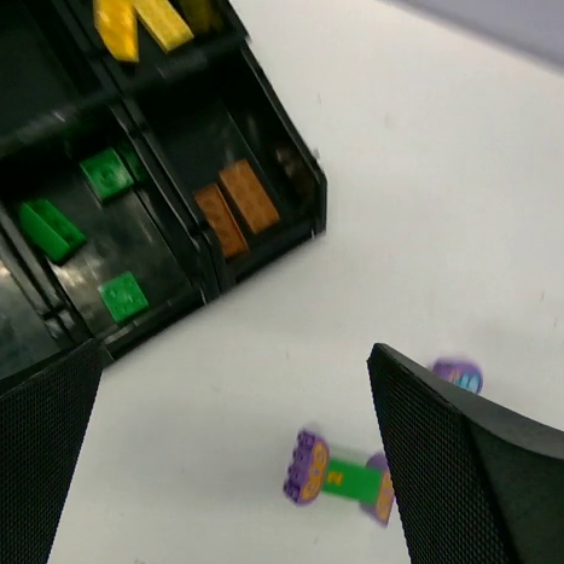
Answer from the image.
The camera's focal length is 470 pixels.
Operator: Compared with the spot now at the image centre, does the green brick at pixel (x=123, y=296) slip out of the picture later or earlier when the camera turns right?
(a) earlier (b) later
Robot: (a)
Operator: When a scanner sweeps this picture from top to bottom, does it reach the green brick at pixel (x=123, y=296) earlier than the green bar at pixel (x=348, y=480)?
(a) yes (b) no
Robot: (a)
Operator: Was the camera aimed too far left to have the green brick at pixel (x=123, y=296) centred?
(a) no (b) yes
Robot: (a)
